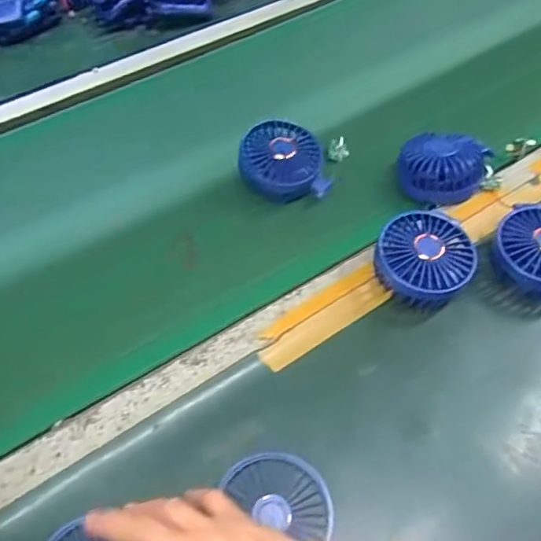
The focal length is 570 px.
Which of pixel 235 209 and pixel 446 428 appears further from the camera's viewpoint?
pixel 235 209

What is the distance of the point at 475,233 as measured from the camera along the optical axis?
1.863 ft

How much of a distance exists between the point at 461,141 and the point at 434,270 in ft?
0.533

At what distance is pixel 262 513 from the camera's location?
42.4cm

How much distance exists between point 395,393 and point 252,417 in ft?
0.409

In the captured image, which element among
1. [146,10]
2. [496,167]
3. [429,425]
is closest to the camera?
[429,425]

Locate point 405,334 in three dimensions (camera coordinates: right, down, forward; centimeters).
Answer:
(12.1, 5.8, 51.1)

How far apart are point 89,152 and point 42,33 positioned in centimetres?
18.0

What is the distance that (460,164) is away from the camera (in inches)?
22.65

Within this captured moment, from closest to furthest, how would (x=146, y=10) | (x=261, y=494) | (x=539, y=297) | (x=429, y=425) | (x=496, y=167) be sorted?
(x=261, y=494), (x=429, y=425), (x=539, y=297), (x=496, y=167), (x=146, y=10)

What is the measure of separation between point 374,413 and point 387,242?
149mm

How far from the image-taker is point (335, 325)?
0.512 meters

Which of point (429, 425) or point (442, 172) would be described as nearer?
point (429, 425)

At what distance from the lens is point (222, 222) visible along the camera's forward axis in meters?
0.807

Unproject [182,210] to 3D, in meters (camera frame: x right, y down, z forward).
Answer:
(-0.125, -0.086, 0.810)

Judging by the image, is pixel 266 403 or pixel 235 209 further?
pixel 235 209

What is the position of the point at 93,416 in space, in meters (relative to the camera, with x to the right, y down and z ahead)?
(-0.146, 0.120, 0.468)

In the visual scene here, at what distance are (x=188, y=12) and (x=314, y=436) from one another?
63.0 centimetres

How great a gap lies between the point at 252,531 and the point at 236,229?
0.498 meters

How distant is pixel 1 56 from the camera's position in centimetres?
76.7

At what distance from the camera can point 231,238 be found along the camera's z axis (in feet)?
2.650

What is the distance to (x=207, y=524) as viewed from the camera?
36.8 centimetres

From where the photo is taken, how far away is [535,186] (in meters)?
0.603
